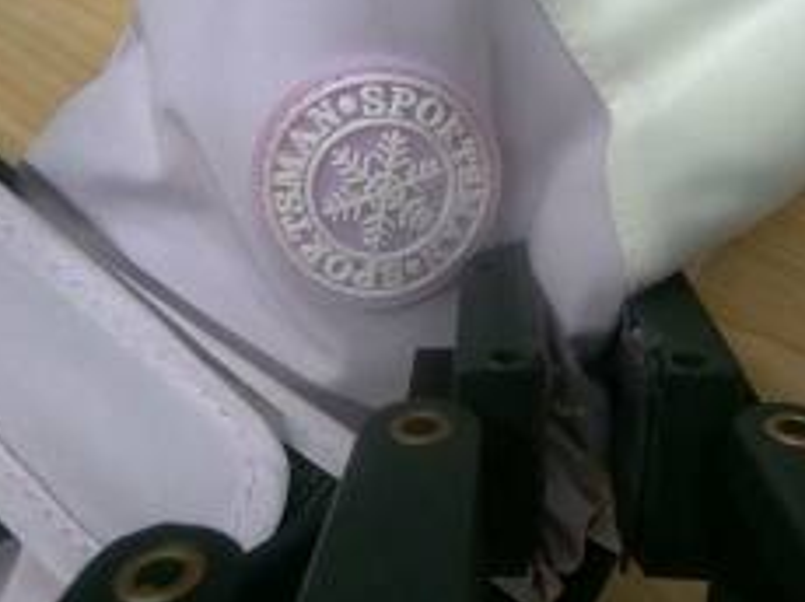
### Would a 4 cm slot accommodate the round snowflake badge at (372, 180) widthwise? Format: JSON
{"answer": true}

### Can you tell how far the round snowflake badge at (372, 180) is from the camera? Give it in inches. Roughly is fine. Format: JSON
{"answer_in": 4}

